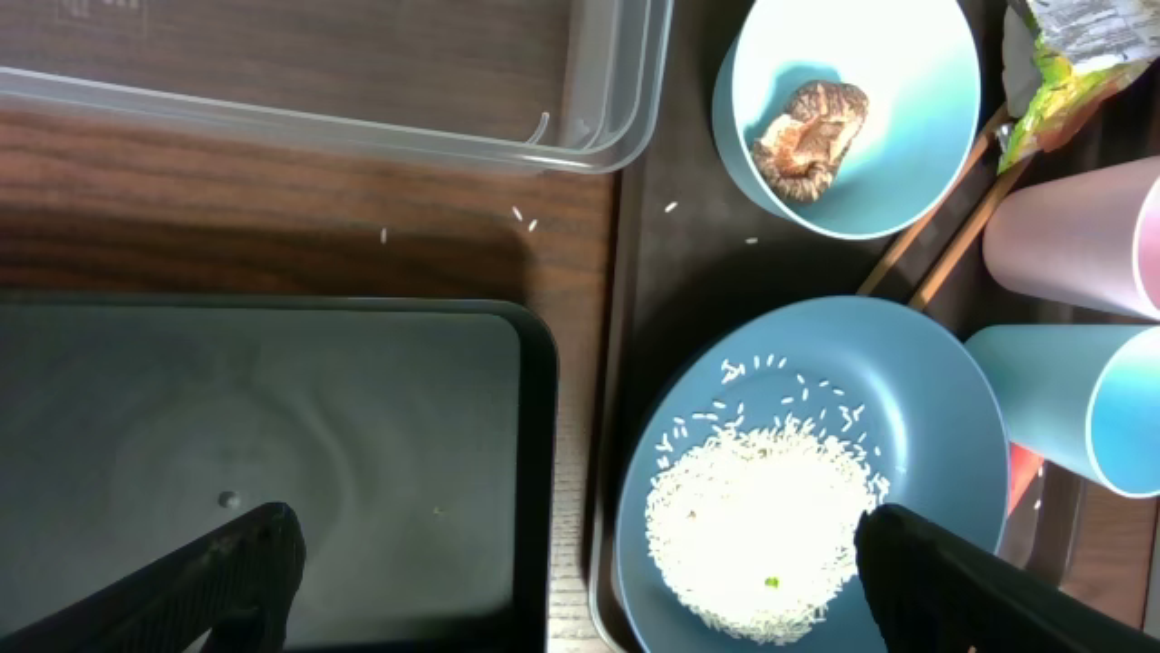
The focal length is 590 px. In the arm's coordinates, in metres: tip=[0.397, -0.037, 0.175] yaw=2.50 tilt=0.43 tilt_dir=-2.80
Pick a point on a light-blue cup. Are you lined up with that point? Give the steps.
Light-blue cup: pixel (1073, 374)
Going straight down, the gripper lands at: (484, 363)
Error right in the picture ~ 0.248 m
Error up in the picture ~ -0.002 m
Picture right, in the arm's axes = (cos(yaw), sin(yaw)) = (cos(2.50), sin(2.50)) = (-0.801, 0.598)
Picture up, in the arm's axes = (-sin(yaw), cos(yaw)) = (-0.598, -0.801)
Move = error right * picture right + error up * picture up = 0.248 * (-0.801, 0.598) + (-0.002) * (-0.598, -0.801) = (-0.197, 0.150) m
Goal = tip + move = (0.397, -0.037) + (-0.197, 0.150) = (0.200, 0.113) m
Distance to move = sqrt((-0.197)**2 + 0.150**2) = 0.248 m
Lined up (within 0.02 m)? 0.248 >= 0.02, so no
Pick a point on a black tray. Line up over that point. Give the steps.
Black tray: pixel (359, 409)
Going straight down, the gripper lands at: (484, 363)
Error right in the picture ~ -0.055 m
Error up in the picture ~ -0.018 m
Picture right, in the arm's axes = (cos(yaw), sin(yaw)) = (cos(2.50), sin(2.50)) = (-0.801, 0.598)
Picture up, in the arm's axes = (-sin(yaw), cos(yaw)) = (-0.598, -0.801)
Move = error right * picture right + error up * picture up = -0.055 * (-0.801, 0.598) + (-0.018) * (-0.598, -0.801) = (0.055, -0.018) m
Goal = tip + move = (0.397, -0.037) + (0.055, -0.018) = (0.452, -0.055) m
Distance to move = sqrt(0.055**2 + (-0.018)**2) = 0.058 m
Lined up before moving (within 0.02 m)? 0.058 >= 0.02, so no
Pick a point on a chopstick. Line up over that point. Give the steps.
Chopstick: pixel (892, 253)
Going straight down, the gripper lands at: (484, 363)
Error right in the picture ~ 0.210 m
Error up in the picture ~ 0.053 m
Picture right, in the arm's axes = (cos(yaw), sin(yaw)) = (cos(2.50), sin(2.50)) = (-0.801, 0.598)
Picture up, in the arm's axes = (-sin(yaw), cos(yaw)) = (-0.598, -0.801)
Move = error right * picture right + error up * picture up = 0.210 * (-0.801, 0.598) + 0.053 * (-0.598, -0.801) = (-0.200, 0.083) m
Goal = tip + move = (0.397, -0.037) + (-0.200, 0.083) = (0.197, 0.046) m
Distance to move = sqrt((-0.200)**2 + 0.083**2) = 0.217 m
Lined up before moving (within 0.02 m)? 0.217 >= 0.02, so no
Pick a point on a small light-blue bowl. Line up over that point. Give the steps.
Small light-blue bowl: pixel (892, 46)
Going straight down, the gripper lands at: (484, 363)
Error right in the picture ~ 0.186 m
Error up in the picture ~ 0.147 m
Picture right, in the arm's axes = (cos(yaw), sin(yaw)) = (cos(2.50), sin(2.50)) = (-0.801, 0.598)
Picture up, in the arm's axes = (-sin(yaw), cos(yaw)) = (-0.598, -0.801)
Move = error right * picture right + error up * picture up = 0.186 * (-0.801, 0.598) + 0.147 * (-0.598, -0.801) = (-0.237, -0.007) m
Goal = tip + move = (0.397, -0.037) + (-0.237, -0.007) = (0.160, -0.044) m
Distance to move = sqrt((-0.237)**2 + (-0.007)**2) = 0.237 m
Lined up before moving (within 0.02 m)? 0.237 >= 0.02, so no
